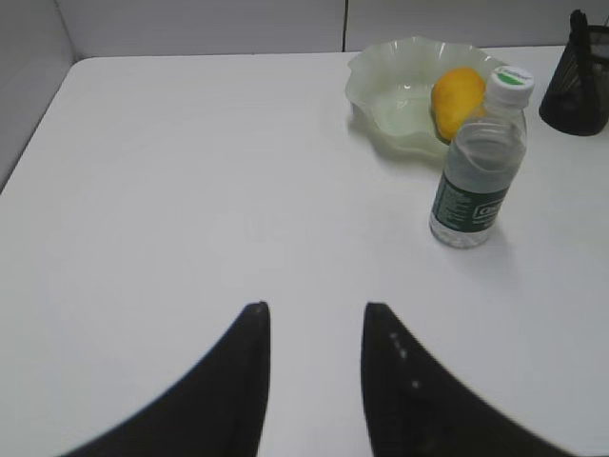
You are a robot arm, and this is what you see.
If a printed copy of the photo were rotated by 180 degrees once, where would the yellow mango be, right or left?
left
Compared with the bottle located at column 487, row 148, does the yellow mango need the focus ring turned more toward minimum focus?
no
